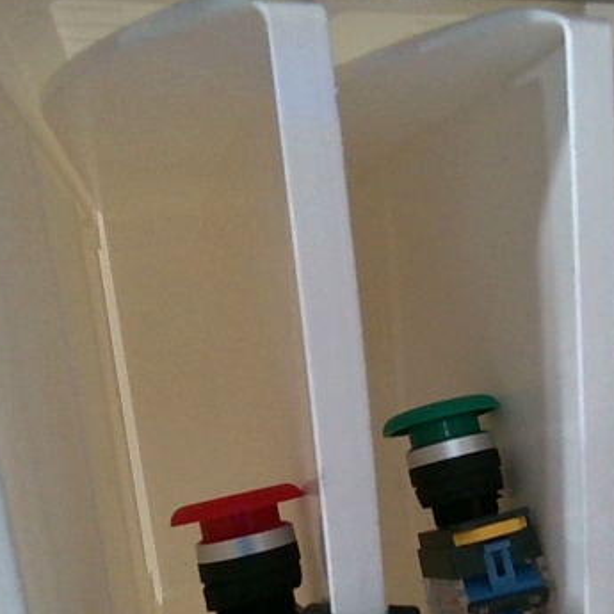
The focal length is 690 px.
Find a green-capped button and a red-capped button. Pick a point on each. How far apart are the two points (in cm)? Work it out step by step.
Green-capped button: pixel (452, 419), depth ≈ 21.6 cm
Red-capped button: pixel (246, 513), depth ≈ 19.8 cm
Offset across the image ≈ 6.6 cm
Depth offset = 21.6 − 19.8 = 1.8 cm
Straight-line distance = √(offset across the image² + depth offset²) = √(6.6² + 1.8²) = 6.8 cm
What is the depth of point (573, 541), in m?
0.180
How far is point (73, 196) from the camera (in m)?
0.296
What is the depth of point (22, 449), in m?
0.135
